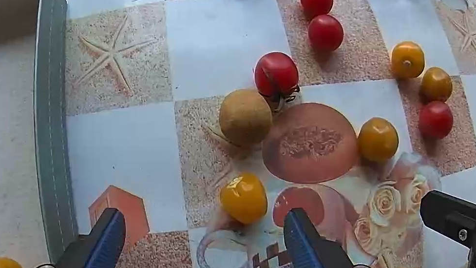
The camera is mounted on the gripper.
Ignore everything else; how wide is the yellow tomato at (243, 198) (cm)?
2 cm

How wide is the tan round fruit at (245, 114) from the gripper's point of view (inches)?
1 in

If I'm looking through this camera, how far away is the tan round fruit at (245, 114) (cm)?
13 cm

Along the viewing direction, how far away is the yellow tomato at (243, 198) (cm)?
13 cm

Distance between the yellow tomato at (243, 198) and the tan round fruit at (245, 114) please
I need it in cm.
4 cm

